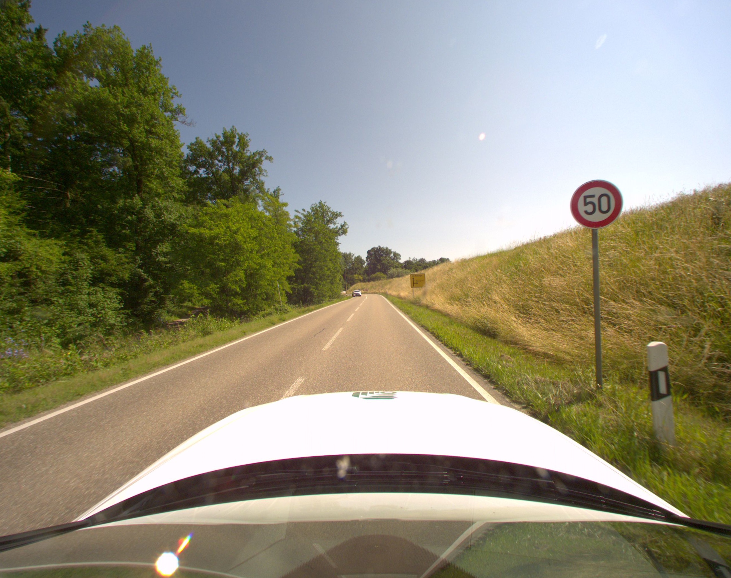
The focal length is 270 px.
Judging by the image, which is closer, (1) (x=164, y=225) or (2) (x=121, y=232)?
(1) (x=164, y=225)

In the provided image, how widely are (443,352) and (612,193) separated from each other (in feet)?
13.8

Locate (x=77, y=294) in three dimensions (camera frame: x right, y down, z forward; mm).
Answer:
(-17435, 420, 16268)

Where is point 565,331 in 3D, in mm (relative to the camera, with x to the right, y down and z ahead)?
(4204, 941, 5888)

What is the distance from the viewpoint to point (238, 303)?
16.6 meters

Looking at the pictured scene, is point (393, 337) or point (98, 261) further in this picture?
point (98, 261)

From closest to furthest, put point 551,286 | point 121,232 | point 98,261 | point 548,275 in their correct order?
point 551,286 < point 548,275 < point 98,261 < point 121,232

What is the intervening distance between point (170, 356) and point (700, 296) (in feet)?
33.6

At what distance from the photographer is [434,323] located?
10.1 metres

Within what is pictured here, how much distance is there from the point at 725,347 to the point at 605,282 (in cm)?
327

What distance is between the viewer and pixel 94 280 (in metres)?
18.2

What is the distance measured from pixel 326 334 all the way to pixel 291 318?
5.80 m

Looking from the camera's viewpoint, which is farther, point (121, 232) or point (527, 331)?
point (121, 232)

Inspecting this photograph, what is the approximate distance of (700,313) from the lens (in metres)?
4.54

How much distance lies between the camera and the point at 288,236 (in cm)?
2564

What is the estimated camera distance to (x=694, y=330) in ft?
14.2

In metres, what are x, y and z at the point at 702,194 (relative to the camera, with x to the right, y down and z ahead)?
(10.85, -2.99, 8.94)

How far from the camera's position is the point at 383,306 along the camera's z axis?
22.3 meters

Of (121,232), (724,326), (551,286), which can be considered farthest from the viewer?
(121,232)

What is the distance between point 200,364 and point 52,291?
55.9 ft

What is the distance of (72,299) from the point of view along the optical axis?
15.7 meters

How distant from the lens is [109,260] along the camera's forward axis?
18674 mm

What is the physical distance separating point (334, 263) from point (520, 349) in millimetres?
39089
